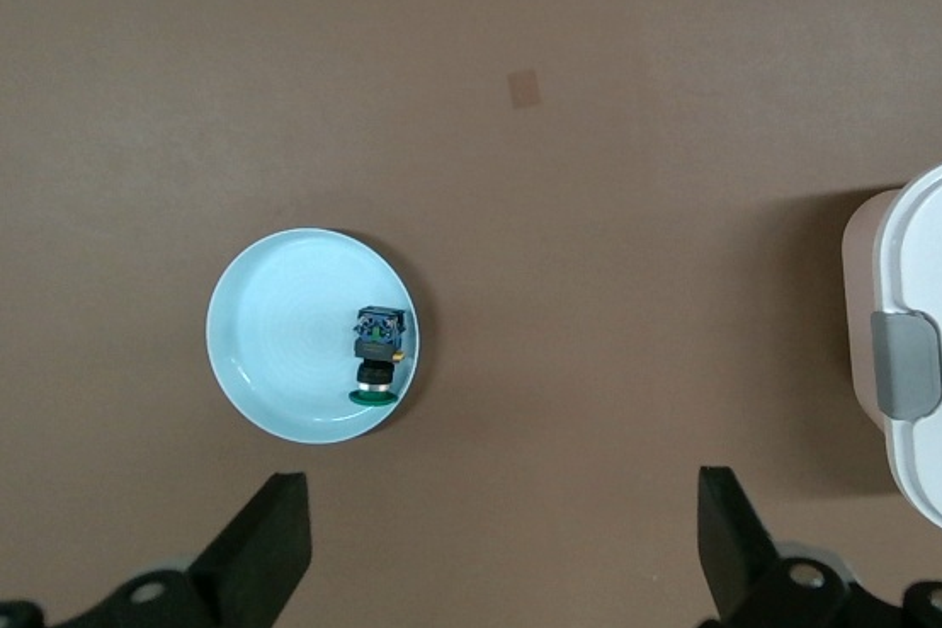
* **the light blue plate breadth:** 185 millimetres
